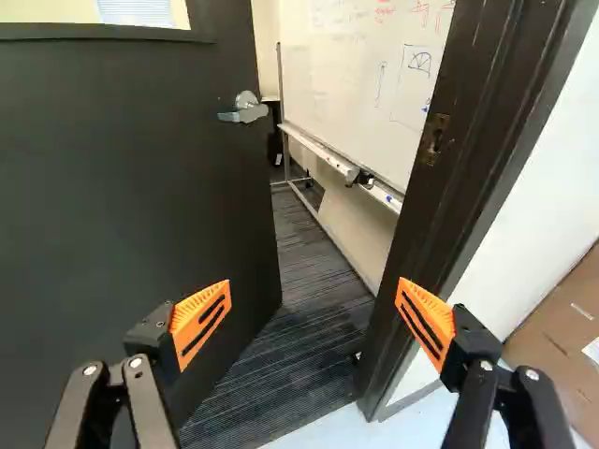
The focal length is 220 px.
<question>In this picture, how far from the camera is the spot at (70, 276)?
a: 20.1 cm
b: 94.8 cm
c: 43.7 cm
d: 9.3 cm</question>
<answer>c</answer>
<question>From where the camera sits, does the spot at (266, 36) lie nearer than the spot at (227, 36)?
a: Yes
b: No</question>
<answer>b</answer>
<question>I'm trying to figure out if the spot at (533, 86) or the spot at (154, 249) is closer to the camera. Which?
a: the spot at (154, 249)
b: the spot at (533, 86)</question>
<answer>b</answer>
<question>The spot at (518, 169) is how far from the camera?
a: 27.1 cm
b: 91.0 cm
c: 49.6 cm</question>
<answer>a</answer>
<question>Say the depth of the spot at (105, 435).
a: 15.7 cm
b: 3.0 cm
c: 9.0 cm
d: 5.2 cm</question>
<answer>c</answer>
